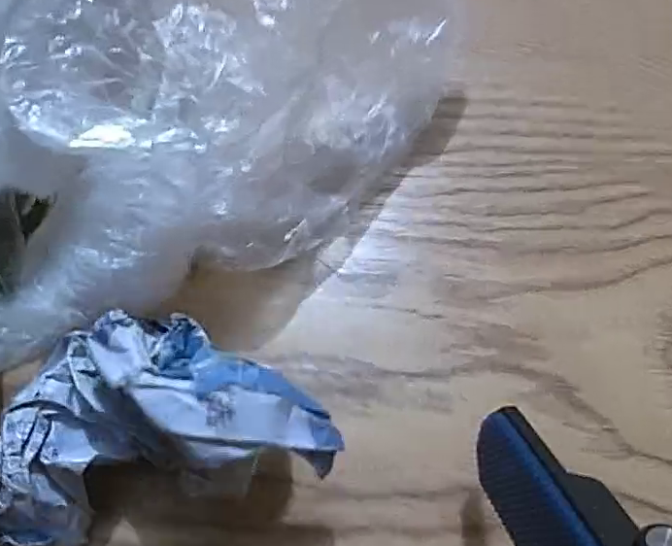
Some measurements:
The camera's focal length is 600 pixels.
Query: dist point x=513, y=482 to point x=188, y=47 (centimeters)?
Result: roughly 12.0 centimetres
Query: Which lies at a shorter distance from the camera: point x=44, y=145 or point x=588, y=10?
Result: point x=44, y=145
Query: Work out how far point x=44, y=145 is from point x=64, y=293. I need it in centimeters.
Result: roughly 3.3 centimetres
Query: How far apart, point to point, are point x=588, y=10 and point x=19, y=508 (centimeters)?
Result: roughly 26.4 centimetres
Query: Looking at this photo, what's the depth of point x=248, y=539 (centimeters)?
Result: roughly 12.7 centimetres
